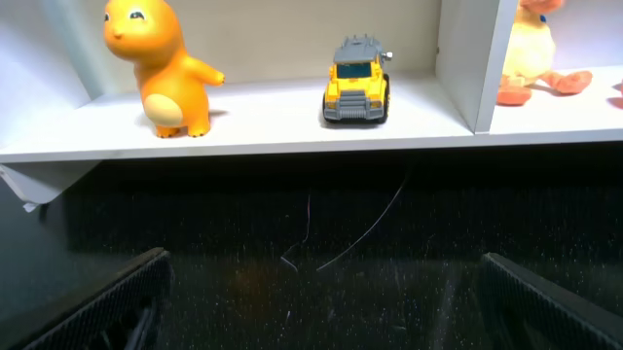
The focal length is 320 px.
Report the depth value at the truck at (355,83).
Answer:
0.29 meters
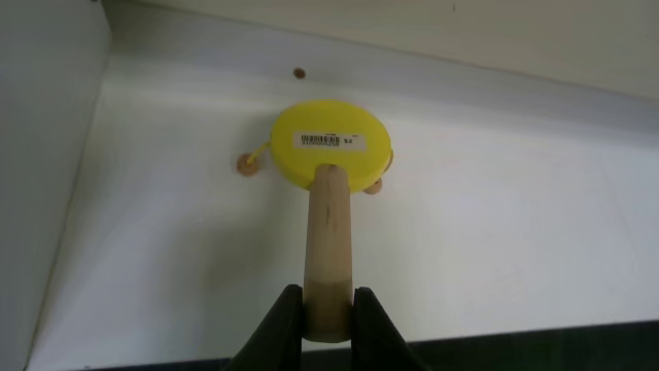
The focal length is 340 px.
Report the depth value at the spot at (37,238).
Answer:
0.13 meters
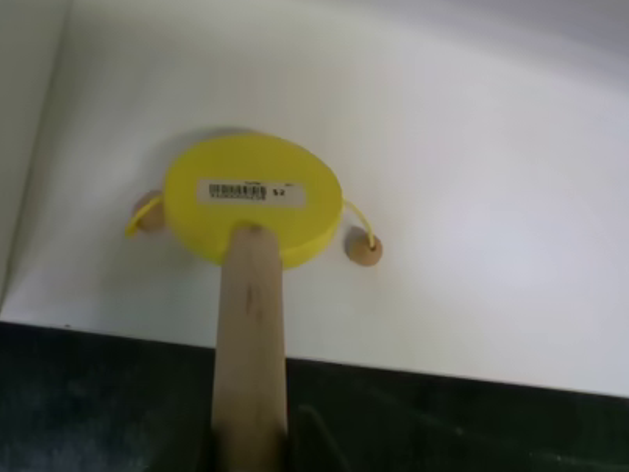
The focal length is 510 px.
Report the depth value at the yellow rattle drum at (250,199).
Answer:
0.14 meters
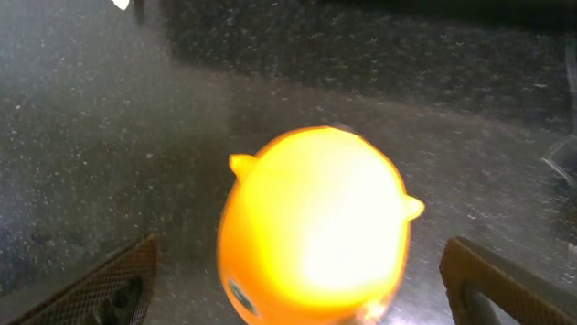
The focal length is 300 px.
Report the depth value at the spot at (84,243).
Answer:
0.22 meters
